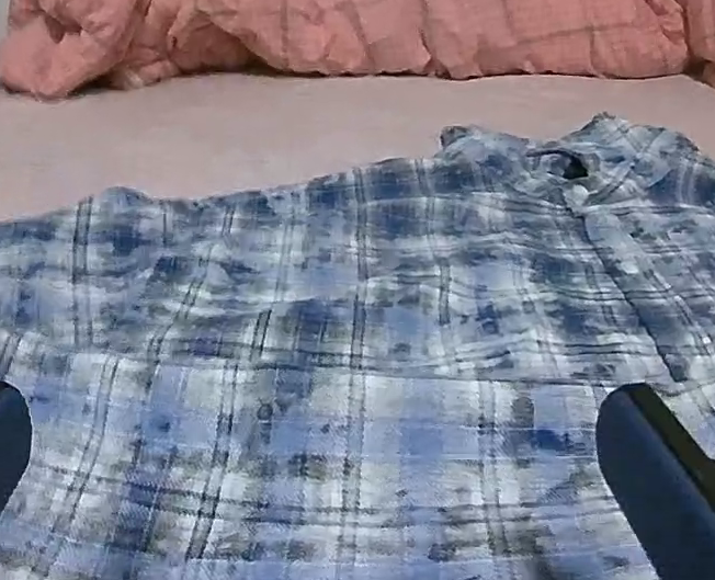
From the camera, how far is the point at [93, 306]?
30.2 centimeters

What depth does the camera see the crumpled pink checked duvet located at [476, 8] at?
76.8 centimeters

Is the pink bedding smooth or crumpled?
The pink bedding is crumpled.

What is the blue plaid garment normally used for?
Wearing on the upper body

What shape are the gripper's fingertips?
Elongated with rounded ends

